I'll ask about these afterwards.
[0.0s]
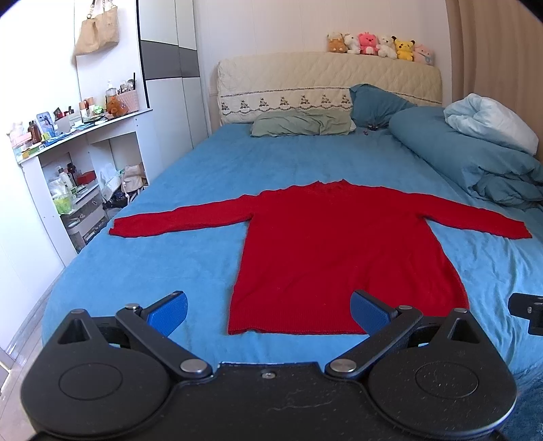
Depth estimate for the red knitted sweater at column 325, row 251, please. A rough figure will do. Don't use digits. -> four hundred eighty-nine millimetres
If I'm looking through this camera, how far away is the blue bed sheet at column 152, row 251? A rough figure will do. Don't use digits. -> five hundred thirty-seven millimetres
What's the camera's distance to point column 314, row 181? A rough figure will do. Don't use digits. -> eight hundred eleven millimetres
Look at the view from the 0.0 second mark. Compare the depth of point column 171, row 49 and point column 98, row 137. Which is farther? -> point column 171, row 49
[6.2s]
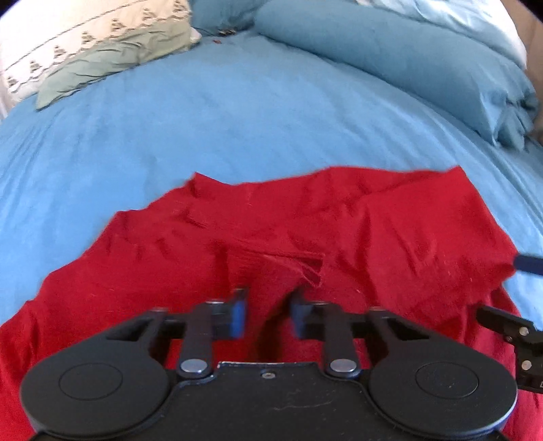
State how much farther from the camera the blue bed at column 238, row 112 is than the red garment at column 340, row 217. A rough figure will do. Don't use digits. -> one hundred twenty-nine millimetres
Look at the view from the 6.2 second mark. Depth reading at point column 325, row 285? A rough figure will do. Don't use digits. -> one hundred sixty-eight millimetres
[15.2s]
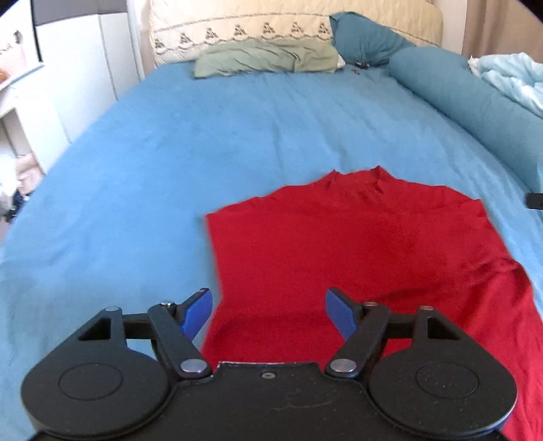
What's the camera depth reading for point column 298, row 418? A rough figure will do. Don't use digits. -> forty-four millimetres
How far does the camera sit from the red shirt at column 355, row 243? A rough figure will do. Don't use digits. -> two hundred eighty-five millimetres
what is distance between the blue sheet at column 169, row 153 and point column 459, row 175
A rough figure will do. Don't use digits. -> five hundred eighty-three millimetres
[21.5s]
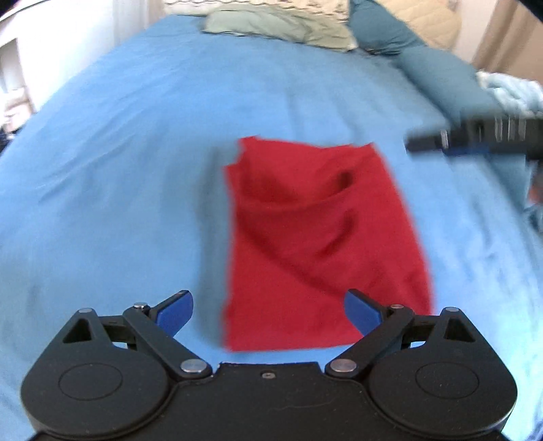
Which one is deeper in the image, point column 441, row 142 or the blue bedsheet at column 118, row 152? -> the blue bedsheet at column 118, row 152
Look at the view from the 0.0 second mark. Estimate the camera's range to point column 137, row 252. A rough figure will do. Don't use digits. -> five hundred thirty-nine millimetres
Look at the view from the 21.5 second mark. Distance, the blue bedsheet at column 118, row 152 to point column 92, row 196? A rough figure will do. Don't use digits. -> eighty-two millimetres
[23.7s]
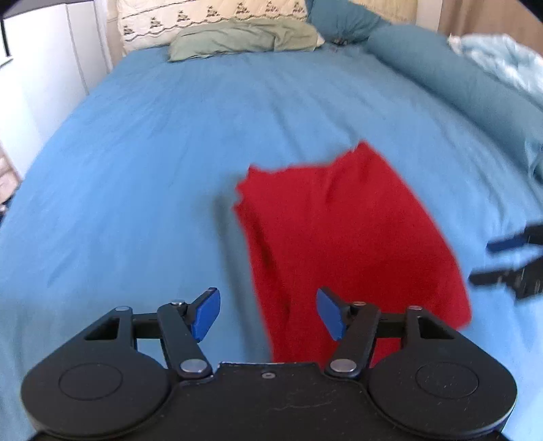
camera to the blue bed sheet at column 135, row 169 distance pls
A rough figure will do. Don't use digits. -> three hundred thirty-eight millimetres
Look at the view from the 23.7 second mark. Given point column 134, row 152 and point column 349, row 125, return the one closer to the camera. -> point column 134, row 152
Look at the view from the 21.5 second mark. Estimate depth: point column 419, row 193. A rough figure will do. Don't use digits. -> three hundred fifty-four millimetres
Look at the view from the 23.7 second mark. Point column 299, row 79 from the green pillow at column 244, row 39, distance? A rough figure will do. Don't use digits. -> four hundred forty-nine millimetres
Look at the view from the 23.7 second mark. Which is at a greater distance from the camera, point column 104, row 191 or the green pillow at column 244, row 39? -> the green pillow at column 244, row 39
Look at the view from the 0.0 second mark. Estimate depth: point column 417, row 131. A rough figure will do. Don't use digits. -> nine hundred forty-six millimetres
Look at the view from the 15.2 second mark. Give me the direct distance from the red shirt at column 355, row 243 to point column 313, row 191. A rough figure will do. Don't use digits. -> one hundred five millimetres
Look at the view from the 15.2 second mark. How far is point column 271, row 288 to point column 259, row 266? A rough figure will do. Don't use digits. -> thirty millimetres
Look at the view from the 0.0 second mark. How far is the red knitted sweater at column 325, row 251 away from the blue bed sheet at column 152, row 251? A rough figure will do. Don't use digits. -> three hundred eighty-one millimetres
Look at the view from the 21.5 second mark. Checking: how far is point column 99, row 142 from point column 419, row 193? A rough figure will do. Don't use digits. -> five hundred five millimetres
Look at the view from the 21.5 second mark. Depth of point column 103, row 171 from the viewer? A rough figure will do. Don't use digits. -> two hundred sixty-seven millimetres
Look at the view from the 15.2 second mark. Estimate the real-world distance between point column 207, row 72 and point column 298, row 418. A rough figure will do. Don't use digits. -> one thousand one hundred fourteen millimetres
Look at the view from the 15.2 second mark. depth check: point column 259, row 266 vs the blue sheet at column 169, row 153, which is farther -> the blue sheet at column 169, row 153
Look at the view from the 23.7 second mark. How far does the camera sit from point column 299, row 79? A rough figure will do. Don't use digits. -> five hundred eighty-one millimetres
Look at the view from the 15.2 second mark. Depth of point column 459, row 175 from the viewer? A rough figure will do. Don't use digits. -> four hundred millimetres
